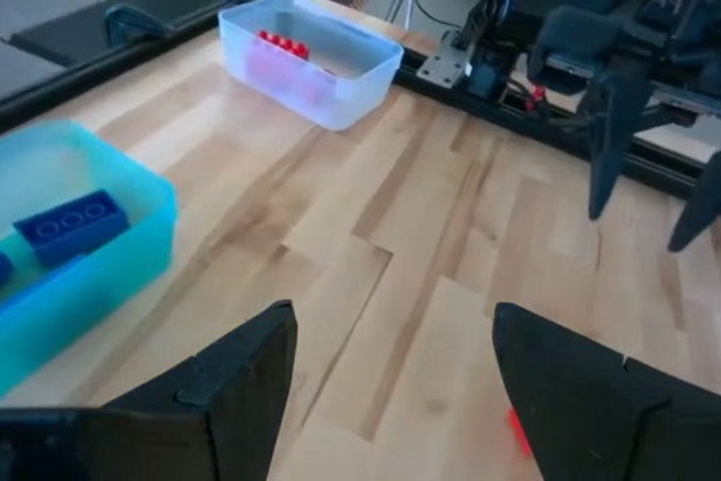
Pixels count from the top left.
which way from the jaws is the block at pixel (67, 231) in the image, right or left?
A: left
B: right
A
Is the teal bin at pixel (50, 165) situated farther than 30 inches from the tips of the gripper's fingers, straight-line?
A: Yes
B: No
B
